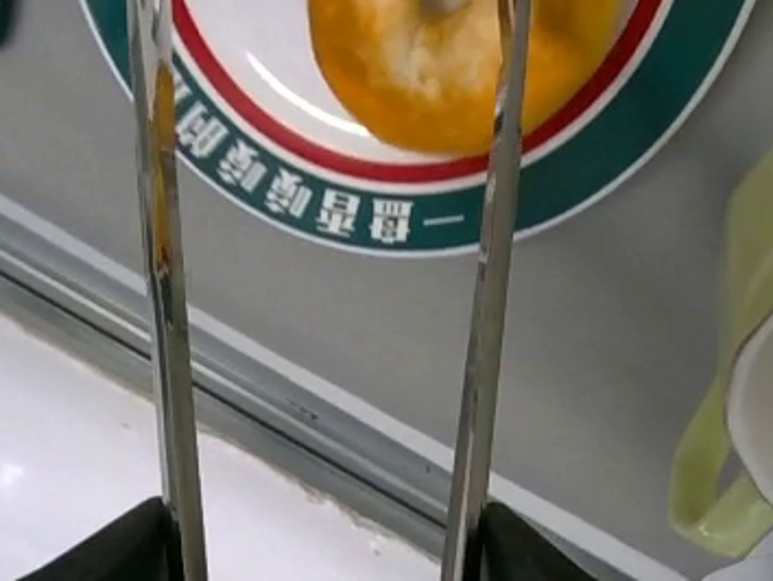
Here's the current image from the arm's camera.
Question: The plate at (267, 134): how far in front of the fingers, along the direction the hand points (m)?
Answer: 0.172 m

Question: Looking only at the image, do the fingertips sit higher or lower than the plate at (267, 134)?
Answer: lower

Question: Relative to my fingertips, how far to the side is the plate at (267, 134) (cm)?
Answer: 2.6 cm left

